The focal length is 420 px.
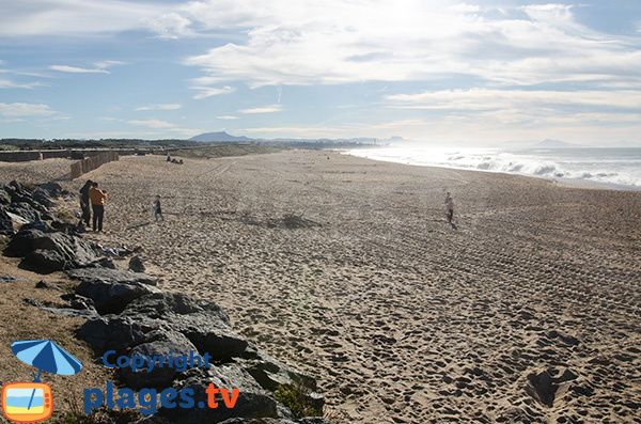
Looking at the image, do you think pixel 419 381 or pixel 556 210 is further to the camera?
pixel 556 210

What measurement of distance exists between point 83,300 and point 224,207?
13.3m

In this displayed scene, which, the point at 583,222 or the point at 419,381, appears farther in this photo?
the point at 583,222

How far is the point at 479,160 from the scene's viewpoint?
73.6m

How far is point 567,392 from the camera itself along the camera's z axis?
569 cm

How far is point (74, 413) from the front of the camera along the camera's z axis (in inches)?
136

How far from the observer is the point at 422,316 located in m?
7.97

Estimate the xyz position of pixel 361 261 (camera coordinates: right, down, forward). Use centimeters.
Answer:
(114, 136, 1173)

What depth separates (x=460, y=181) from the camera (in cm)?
3659

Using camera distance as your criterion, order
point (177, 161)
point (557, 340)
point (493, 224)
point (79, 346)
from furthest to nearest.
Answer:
point (177, 161) > point (493, 224) > point (557, 340) > point (79, 346)

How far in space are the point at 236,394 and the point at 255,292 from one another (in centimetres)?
499

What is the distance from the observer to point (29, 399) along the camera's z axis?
3.38 m

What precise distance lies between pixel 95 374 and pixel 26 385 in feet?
2.43

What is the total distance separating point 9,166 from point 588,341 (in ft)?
110

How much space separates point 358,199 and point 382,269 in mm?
13353

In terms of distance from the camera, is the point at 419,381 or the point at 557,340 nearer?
the point at 419,381

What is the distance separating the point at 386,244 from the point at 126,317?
9.79 metres

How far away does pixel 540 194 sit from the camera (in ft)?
88.6

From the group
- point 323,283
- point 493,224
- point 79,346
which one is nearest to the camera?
point 79,346

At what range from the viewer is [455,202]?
23875 mm

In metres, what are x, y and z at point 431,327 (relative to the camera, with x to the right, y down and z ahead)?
(1.96, 2.04, 7.52)

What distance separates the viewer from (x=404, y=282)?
32.7ft

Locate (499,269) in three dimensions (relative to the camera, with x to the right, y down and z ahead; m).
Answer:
(4.72, 1.52, 11.19)
